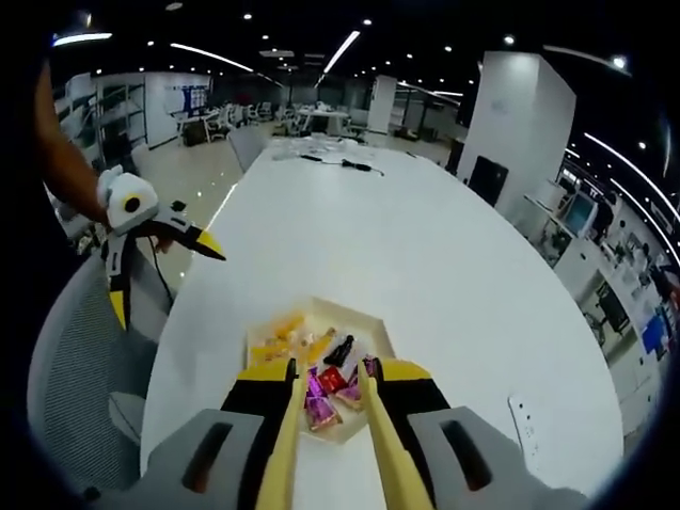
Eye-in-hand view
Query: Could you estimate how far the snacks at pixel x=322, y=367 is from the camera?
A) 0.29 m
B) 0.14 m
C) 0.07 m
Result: A)
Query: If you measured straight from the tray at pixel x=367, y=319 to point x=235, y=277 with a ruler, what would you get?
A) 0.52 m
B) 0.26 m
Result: B)
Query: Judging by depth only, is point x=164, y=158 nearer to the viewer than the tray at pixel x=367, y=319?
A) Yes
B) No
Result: B)
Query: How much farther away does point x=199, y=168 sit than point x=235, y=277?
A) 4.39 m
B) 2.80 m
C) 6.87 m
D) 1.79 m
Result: B)
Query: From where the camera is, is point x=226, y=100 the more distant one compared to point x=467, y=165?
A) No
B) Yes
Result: B)
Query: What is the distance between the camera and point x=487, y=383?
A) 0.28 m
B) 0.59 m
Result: A)
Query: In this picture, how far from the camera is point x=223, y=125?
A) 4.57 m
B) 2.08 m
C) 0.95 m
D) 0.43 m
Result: A)
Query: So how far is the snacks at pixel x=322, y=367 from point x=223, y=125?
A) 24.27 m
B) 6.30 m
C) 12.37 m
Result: B)
